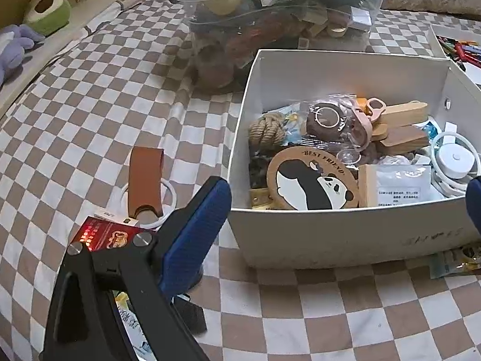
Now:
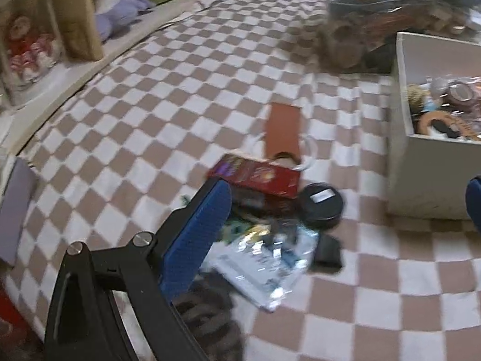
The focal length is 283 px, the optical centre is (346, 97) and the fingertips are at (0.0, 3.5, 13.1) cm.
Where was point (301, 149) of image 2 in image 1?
[163, 198]
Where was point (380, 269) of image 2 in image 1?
[245, 329]
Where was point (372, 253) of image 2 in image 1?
[235, 312]
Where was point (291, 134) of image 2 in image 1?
[151, 182]
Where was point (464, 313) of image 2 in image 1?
out of view
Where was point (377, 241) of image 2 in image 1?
[239, 298]
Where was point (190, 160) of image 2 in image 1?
[68, 222]
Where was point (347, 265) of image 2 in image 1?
[211, 326]
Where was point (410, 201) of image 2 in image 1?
[264, 258]
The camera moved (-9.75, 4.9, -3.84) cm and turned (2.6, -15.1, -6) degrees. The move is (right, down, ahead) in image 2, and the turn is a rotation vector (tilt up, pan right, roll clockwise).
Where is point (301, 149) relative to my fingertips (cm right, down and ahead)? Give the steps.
In image 1: (163, 198)
Lens distortion: too large to triangulate
Estimated depth ≈ 35.8 cm
Right of the camera = (x - centre x) · depth / focal length = (301 - 346) · 35.8 / 283 = -5.7 cm
Down from the camera = (y - centre y) · depth / focal length = (149 - 97) · 35.8 / 283 = 6.6 cm
Offset = (right, down, depth) - fingertips = (-5.7, 6.6, 35.8) - (0.0, 3.5, 13.1) = (-5.7, 3.1, 22.7) cm
Between the fingers? no
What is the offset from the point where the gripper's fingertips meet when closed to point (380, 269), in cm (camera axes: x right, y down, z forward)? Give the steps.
In image 1: (245, 329)
Lens distortion: too large to triangulate
Estimated depth ≈ 22.9 cm
Right of the camera ≈ 3.2 cm
Down from the camera ≈ 16.1 cm
Offset = (right, down, depth) - fingertips = (3.2, 16.1, 22.9) - (0.0, 3.5, 13.1) = (3.2, 12.6, 9.8) cm
Between the fingers? no
